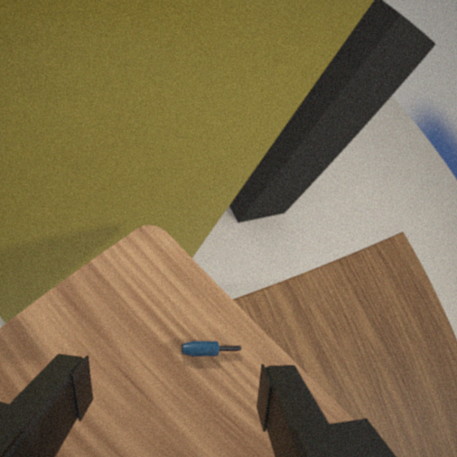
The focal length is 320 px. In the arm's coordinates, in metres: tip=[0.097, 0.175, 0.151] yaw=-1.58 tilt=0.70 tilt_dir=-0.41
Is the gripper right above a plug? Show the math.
Plug: pixel (206, 349)
Spot straight below the gripper: (145, 393)
Gap right in the image: about 0.037 m
Gap up in the image: about 0.031 m
Image right, in the arm's axes = (cos(yaw), sin(yaw)) = (cos(-1.58), sin(-1.58)) = (-0.009, -1.000)
Image up, in the arm's axes = (-sin(yaw), cos(yaw)) = (1.000, -0.009)
Move = gap right * image right + gap up * image up = 0.037 * (-0.009, -1.000) + 0.031 * (1.000, -0.009) = (0.031, -0.037) m
Goal = tip + move = (0.097, 0.175) + (0.031, -0.037) = (0.128, 0.138) m
Length of the move = sqrt(0.031^2 + (-0.037)^2) = 0.048 m
Lined up (within 0.02 m)? 0.048 >= 0.02, so no
